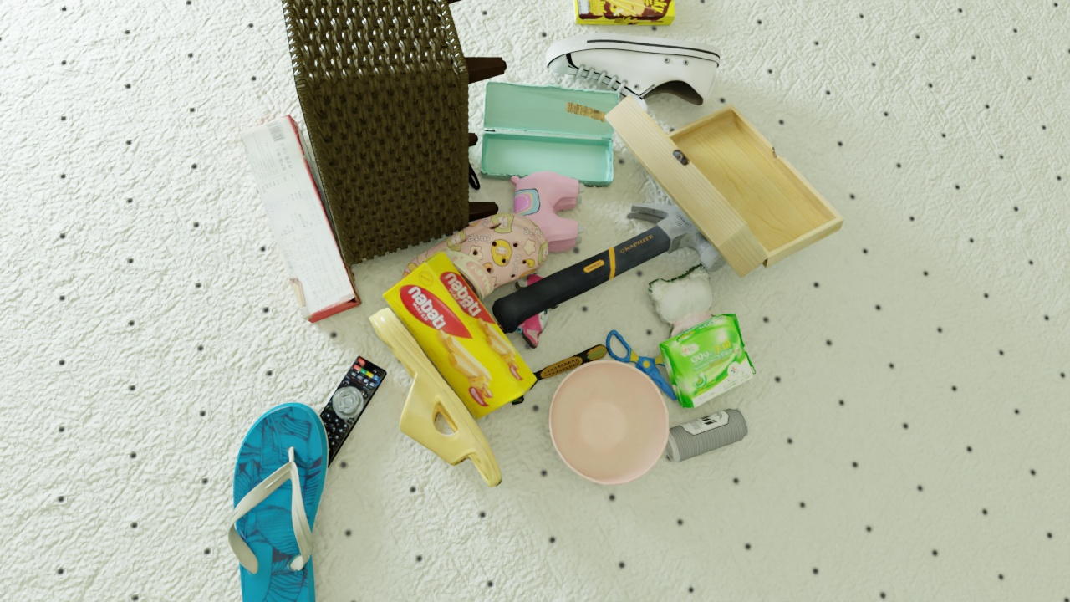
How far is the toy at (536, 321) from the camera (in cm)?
101.0
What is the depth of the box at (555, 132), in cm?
106.6
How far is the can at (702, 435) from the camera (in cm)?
99.3
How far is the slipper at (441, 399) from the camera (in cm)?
94.3
